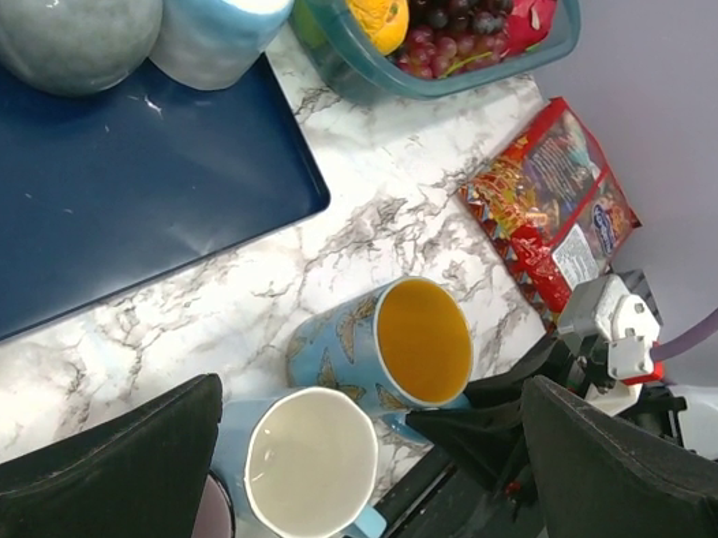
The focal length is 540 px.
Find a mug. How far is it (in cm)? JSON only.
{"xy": [296, 451], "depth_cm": 34.3}
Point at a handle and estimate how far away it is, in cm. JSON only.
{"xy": [369, 525], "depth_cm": 31.8}
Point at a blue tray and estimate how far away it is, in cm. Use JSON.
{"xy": [90, 197], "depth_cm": 33.7}
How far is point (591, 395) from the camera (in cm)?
29.5
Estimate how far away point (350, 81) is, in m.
0.462
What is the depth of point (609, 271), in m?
0.753
